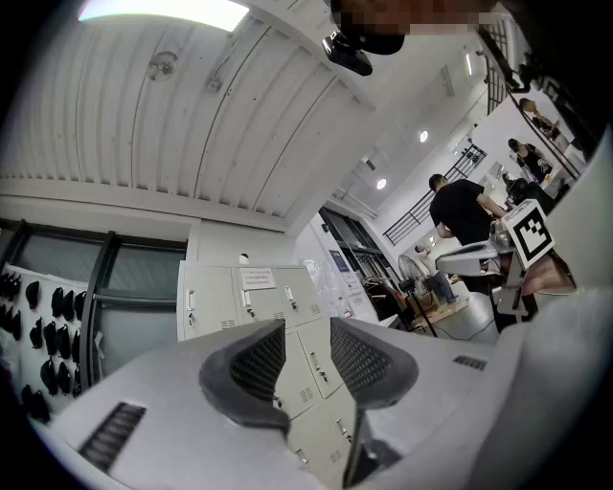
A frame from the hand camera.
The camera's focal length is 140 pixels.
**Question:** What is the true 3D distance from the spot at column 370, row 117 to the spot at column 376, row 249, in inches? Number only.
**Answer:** 190.5

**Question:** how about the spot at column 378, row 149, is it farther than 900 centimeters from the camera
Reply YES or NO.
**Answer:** NO

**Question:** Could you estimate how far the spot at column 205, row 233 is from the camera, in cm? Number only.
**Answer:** 134.6

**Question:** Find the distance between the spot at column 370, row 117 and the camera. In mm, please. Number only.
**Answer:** 1151

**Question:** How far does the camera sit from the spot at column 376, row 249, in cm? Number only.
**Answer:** 526.4

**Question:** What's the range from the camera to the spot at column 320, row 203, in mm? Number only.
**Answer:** 1810

